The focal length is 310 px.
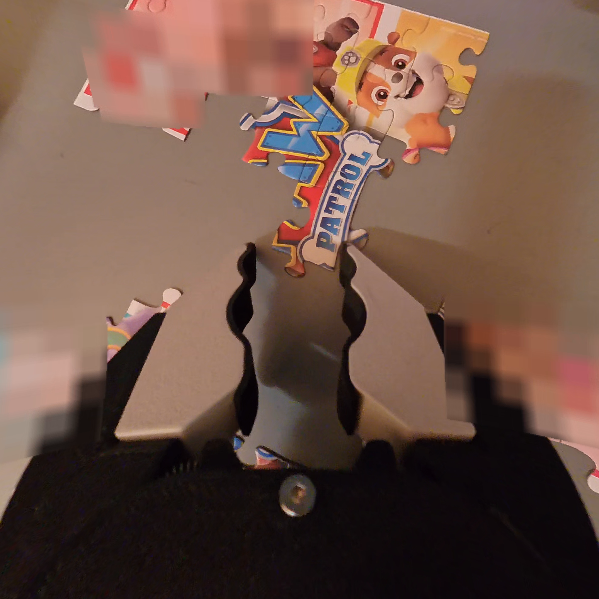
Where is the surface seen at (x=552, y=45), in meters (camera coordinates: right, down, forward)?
(0.137, -0.138, 0.159)

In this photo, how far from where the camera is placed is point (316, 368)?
5.79 inches

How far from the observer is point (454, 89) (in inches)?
6.26

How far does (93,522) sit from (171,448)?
0.015 meters

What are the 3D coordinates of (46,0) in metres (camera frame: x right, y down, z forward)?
(-0.148, -0.176, 0.174)

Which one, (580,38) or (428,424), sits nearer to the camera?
(428,424)

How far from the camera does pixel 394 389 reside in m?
0.073

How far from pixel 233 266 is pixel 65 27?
190mm

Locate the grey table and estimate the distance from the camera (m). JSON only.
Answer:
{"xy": [92, 212], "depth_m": 0.160}

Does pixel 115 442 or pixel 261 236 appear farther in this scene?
pixel 261 236

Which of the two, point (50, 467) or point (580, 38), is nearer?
point (50, 467)

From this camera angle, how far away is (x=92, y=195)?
16.1 cm

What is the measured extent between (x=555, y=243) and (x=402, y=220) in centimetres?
7.4

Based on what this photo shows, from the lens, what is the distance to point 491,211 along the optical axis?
0.497ft

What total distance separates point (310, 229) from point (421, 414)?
107 mm

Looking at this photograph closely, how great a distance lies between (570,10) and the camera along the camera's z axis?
6.33 inches

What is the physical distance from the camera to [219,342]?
8.5cm

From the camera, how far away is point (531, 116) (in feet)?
0.511
